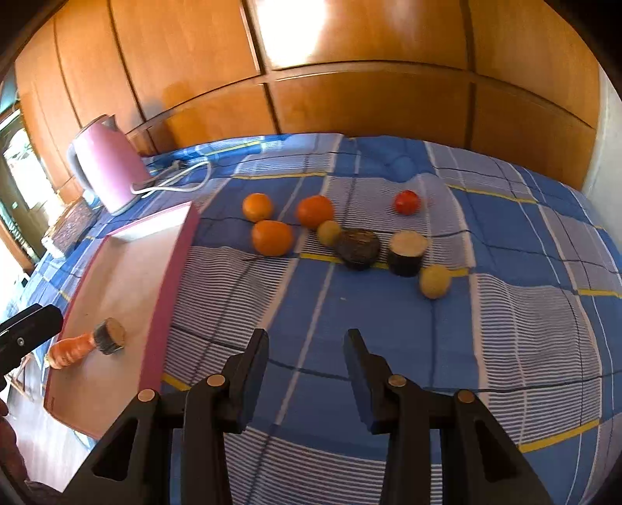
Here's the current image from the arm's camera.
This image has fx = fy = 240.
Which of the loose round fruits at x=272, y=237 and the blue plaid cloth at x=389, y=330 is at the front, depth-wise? the blue plaid cloth
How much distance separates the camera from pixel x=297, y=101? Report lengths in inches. approximately 15.0in
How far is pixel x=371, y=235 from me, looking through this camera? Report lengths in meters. approximately 0.210m
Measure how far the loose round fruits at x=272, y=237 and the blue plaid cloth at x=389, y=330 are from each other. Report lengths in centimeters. approximately 13.2cm
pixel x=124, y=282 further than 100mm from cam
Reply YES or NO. YES
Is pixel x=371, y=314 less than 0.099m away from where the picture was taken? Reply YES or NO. NO
